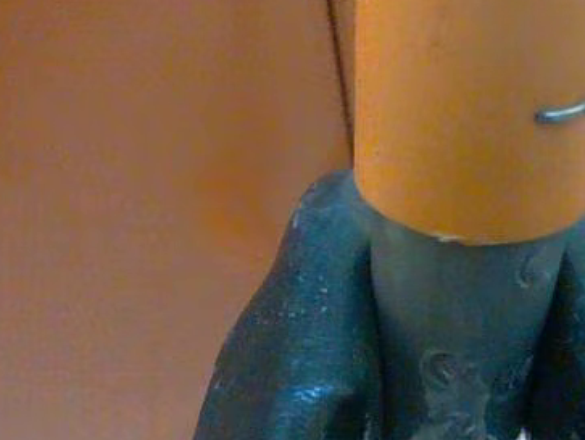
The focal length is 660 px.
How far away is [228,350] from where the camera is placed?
69mm

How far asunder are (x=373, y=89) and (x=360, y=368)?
1.05 inches

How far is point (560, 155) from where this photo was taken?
5.5 cm

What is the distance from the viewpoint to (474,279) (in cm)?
6.1

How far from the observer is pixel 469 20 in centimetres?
5.1

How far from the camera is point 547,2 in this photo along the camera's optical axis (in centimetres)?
5.0

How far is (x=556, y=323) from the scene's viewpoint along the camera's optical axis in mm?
67

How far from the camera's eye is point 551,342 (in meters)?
0.07

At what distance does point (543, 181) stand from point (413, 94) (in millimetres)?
14

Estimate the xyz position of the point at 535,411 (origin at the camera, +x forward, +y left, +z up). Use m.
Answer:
(0.072, -0.027, -0.022)

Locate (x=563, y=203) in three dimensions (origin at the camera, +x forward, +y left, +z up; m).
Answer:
(0.057, -0.025, 0.001)

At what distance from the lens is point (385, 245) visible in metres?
0.07

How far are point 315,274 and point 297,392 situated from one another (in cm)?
1.4

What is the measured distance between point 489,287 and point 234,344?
2.6cm

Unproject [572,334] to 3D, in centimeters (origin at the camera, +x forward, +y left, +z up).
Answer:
(6.3, -2.8, -1.1)

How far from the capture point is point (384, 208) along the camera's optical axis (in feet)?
0.20

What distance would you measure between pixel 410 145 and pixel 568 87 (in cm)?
1.4
